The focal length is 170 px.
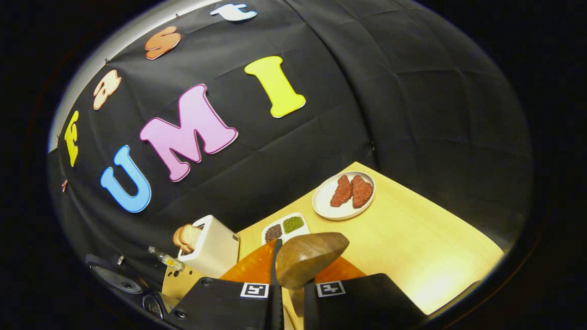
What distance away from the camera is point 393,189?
1.356ft

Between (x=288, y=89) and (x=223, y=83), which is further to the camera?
(x=288, y=89)

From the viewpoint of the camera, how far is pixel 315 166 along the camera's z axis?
2.538 ft

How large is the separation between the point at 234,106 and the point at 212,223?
0.507m

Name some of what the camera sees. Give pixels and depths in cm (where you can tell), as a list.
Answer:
- wooden spoon (309, 257): 7.0 cm
- counter (422, 250)

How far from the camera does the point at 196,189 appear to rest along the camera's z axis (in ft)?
1.978

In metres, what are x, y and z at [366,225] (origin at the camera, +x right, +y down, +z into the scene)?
(0.189, 0.177, 0.366)

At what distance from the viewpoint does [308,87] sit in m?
0.675

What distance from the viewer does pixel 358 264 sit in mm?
279

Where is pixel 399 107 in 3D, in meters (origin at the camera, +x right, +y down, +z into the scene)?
(0.495, -0.304, 0.602)

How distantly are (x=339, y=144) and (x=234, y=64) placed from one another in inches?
26.07

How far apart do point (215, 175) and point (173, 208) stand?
29.1cm

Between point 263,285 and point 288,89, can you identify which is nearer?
point 263,285

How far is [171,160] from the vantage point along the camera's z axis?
0.537m

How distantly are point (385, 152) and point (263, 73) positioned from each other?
0.775 m

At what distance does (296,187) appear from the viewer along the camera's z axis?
2.503 ft

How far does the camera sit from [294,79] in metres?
0.645
